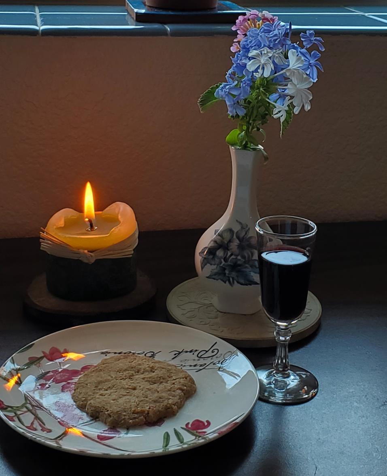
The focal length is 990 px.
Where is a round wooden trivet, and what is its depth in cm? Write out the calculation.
Location: (231, 324)
Edge pixels: (166, 306), (314, 330)
Size in pixels = sqrt((314 - 166)^2 + (330 - 306)^2) = 150 px
True size: about 12.9 cm
Distance from the camera = focal length * true size / size in pixels = 990 * 12.9 / 150 = 85.1 cm
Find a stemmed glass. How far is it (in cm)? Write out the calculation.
Location: (285, 301)
Edge pixels: (284, 215), (285, 403)
Size in pixels = sqrt((285 - 284)^2 + (403 - 215)^2) = 188 px
True size: about 14.5 cm
Distance from the camera = focal length * true size / size in pixels = 990 * 14.5 / 188 = 76.4 cm
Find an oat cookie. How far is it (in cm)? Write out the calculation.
Location: (132, 390)
Edge pixels: (72, 394), (195, 387)
Size in pixels = sqrt((195 - 72)^2 + (394 - 387)^2) = 123 px
True size: about 9.1 cm
Distance from the camera = focal length * true size / size in pixels = 990 * 9.1 / 123 = 73.2 cm
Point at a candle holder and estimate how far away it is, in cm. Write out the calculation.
Location: (89, 284)
Edge pixels: (28, 287), (152, 281)
Size in pixels = sqrt((152 - 28)^2 + (287 - 281)^2) = 124 px
True size: about 10.8 cm
Distance from the camera = focal length * true size / size in pixels = 990 * 10.8 / 124 = 86.2 cm
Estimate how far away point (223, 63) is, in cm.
100.3
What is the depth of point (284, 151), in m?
1.057
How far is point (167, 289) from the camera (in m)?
0.916
